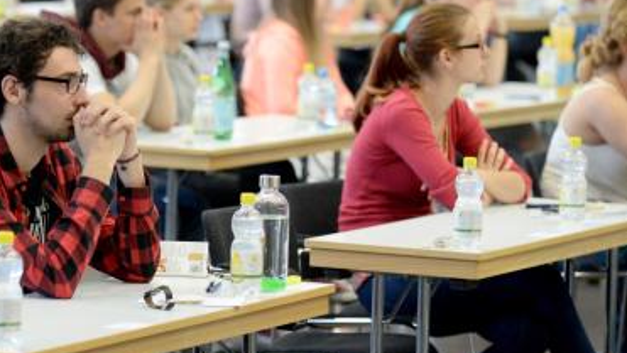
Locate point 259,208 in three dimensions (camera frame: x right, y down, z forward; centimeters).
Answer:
(-12, 7, 672)

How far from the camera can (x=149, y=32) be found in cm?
989

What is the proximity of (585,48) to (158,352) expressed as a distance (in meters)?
4.00

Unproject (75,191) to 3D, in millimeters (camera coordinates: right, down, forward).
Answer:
(-506, 32, 6282)

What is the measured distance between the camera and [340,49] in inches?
623

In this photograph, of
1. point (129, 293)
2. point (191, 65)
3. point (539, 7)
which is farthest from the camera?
point (539, 7)

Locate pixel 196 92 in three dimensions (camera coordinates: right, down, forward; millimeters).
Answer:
(-389, -282, 9871)

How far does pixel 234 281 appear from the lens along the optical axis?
20.9ft

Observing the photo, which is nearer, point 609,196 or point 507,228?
point 507,228

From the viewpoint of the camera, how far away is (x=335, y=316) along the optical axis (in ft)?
26.1

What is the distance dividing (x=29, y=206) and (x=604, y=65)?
3.13 metres

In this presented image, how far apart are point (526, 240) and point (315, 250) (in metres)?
0.52

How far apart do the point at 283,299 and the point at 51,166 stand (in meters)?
0.62

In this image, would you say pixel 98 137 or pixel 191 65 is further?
pixel 191 65

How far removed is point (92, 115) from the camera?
623cm

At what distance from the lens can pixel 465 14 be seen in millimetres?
8253

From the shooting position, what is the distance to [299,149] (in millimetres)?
9899

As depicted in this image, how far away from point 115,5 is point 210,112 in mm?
474

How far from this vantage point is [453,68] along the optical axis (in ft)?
26.7

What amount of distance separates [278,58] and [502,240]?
430 centimetres

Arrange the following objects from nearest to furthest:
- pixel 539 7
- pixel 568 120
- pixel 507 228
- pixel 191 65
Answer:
pixel 507 228, pixel 568 120, pixel 191 65, pixel 539 7

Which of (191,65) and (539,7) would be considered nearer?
(191,65)

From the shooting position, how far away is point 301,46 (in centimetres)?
1149
